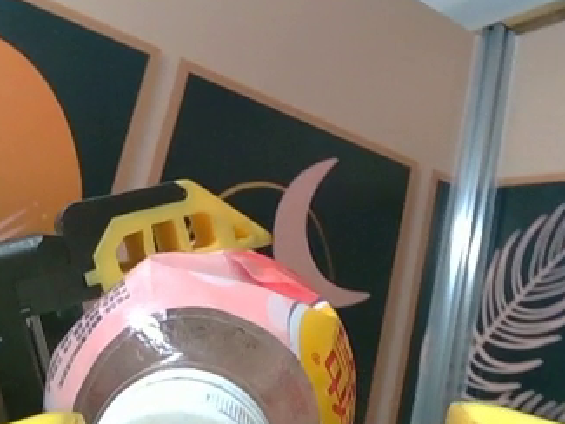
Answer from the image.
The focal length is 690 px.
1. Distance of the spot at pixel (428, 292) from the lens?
83.4 cm
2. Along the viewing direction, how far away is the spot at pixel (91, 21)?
61.8 cm
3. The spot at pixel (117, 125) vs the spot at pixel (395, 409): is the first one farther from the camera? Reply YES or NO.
NO
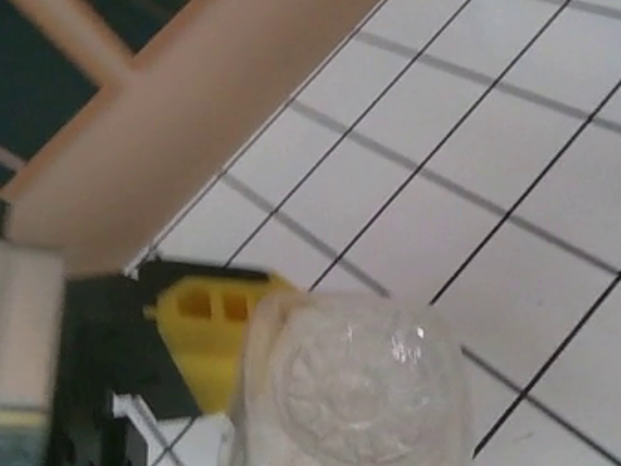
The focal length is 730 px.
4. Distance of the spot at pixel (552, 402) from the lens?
43.0 cm
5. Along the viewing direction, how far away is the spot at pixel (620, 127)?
51.8 cm
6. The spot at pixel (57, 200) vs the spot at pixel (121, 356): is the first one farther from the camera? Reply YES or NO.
YES
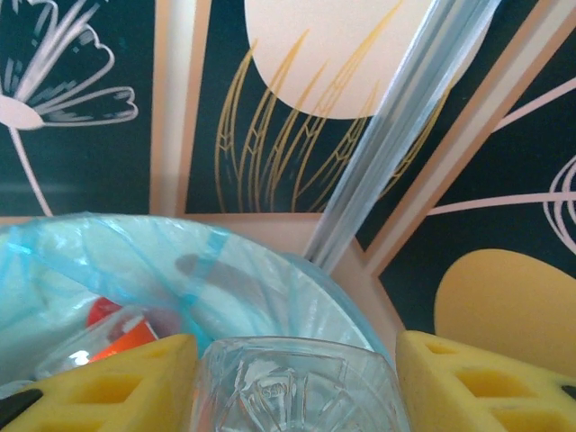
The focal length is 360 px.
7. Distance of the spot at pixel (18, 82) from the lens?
29.4 cm
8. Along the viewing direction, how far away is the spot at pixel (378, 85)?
40.1 cm
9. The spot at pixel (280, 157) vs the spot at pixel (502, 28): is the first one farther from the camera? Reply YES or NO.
YES
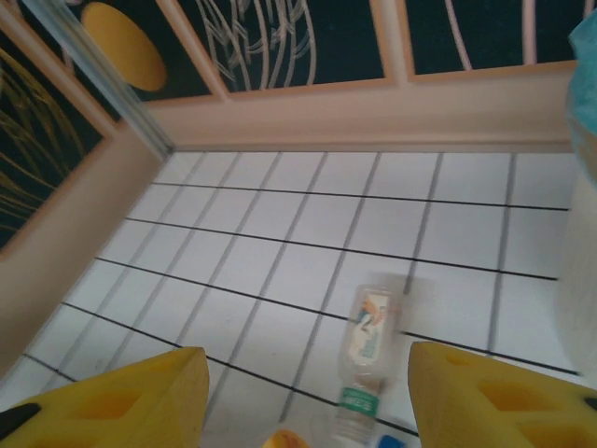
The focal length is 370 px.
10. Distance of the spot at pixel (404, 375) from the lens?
40.2 cm
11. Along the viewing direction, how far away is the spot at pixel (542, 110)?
50.3 cm
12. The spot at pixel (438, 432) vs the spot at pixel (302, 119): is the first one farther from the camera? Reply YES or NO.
NO
